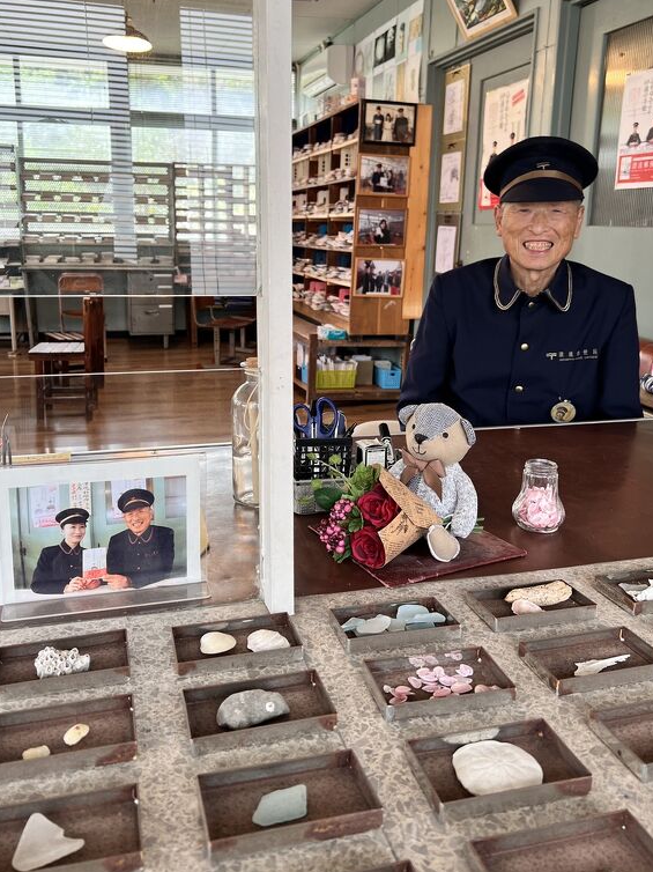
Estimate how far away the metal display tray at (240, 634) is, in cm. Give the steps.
Opposite edges: (175, 652), (298, 636)
Physical size across the line of sight ≈ 14.3 cm
Apparent size = √((298 - 175)² + (652 - 636)²) = 124 px
Focal length ≈ 750 px
Distance from the camera = focal length × physical size / apparent size = 750 × 14.3 / 124 = 86.5 cm
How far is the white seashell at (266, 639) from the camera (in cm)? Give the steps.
Opposite edges: (246, 646), (288, 641)
Physical size across the line of sight ≈ 4.9 cm
Apparent size = √((288 - 246)² + (646 - 641)²) = 42 px
Distance from the camera = focal length × physical size / apparent size = 750 × 4.9 / 42 = 87.5 cm
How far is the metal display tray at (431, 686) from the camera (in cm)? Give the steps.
Opposite edges: (371, 692), (506, 675)
Physical size across the line of sight ≈ 14.3 cm
Apparent size = √((506 - 371)² + (692 - 675)²) = 136 px
Distance from the camera = focal length × physical size / apparent size = 750 × 14.3 / 136 = 78.9 cm
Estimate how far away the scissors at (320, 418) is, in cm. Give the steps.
Opposite edges: (293, 418), (345, 418)
Physical size across the line of sight ≈ 9.3 cm
Apparent size = 345 - 293 = 52 px
Distance from the camera = focal length × physical size / apparent size = 750 × 9.3 / 52 = 134.1 cm
